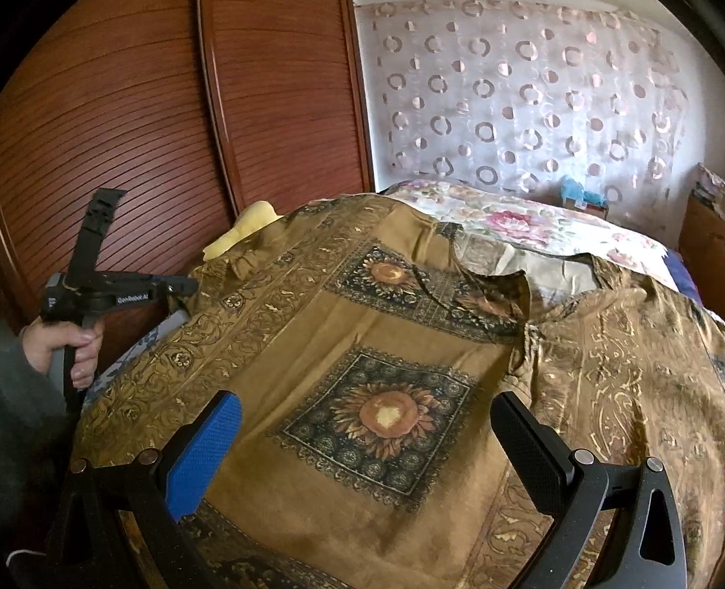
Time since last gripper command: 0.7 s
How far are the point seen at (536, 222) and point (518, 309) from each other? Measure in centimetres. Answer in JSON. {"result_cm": 96.3}
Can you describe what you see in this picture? A brown-gold patterned cloth is spread over a bed in a bedroom, with two black gripper jaws in the foreground, a hand holding another black gripper device on the left, a reddish-brown wooden wardrobe, and a pale curtain with a circle pattern behind.
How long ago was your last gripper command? Your last gripper command was 0.7 s ago.
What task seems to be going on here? It looks like the patterned cloth on the bed is being spread out or straightened with handheld grippers.
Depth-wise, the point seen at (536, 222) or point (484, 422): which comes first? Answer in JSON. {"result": "point (484, 422)"}
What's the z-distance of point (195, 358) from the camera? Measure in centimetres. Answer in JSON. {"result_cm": 24.7}
